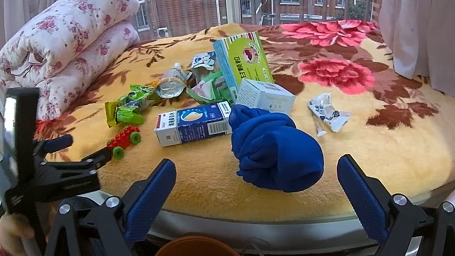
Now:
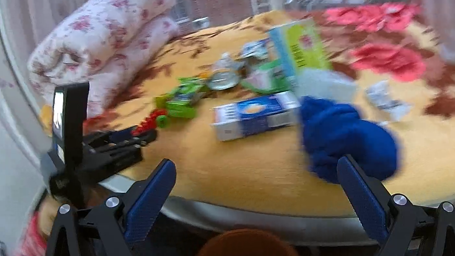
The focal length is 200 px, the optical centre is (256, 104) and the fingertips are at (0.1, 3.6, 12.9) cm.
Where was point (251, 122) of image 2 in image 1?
[190, 129]
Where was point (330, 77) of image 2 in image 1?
[268, 88]
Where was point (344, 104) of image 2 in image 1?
[276, 114]
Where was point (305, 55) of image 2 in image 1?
[247, 67]
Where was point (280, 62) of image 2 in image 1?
[223, 73]
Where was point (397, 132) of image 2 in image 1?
[336, 141]
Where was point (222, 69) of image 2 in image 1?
[171, 78]
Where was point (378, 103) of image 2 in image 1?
[320, 114]
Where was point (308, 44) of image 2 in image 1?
[253, 57]
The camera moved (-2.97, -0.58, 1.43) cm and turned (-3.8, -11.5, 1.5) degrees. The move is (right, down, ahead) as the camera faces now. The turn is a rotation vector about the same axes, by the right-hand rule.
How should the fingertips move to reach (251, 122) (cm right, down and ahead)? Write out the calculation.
In image 1: (190, 129)
Lens distortion: too large to triangulate
Estimated depth ~ 26.3 cm
Right of the camera = (x - centre x) * depth / focal length = (251 - 256) * 26.3 / 200 = -0.7 cm
Down from the camera = (y - centre y) * depth / focal length = (122 - 104) * 26.3 / 200 = 2.4 cm
Offset = (right, down, depth) - fingertips = (-0.7, 2.4, 26.3) - (0.1, 3.6, 12.9) = (-0.8, -1.2, 13.4) cm
If I closed now, would that point be between the fingertips? no
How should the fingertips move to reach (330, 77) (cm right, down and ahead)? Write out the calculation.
In image 1: (268, 88)
Lens distortion: too large to triangulate
Estimated depth ~ 25.4 cm
Right of the camera ~ 10.0 cm
Down from the camera ~ -3.6 cm
Offset = (right, down, depth) - fingertips = (10.0, -3.6, 25.4) - (0.1, 3.6, 12.9) = (9.9, -7.2, 12.5) cm
If I closed now, would that point be between the fingertips? no
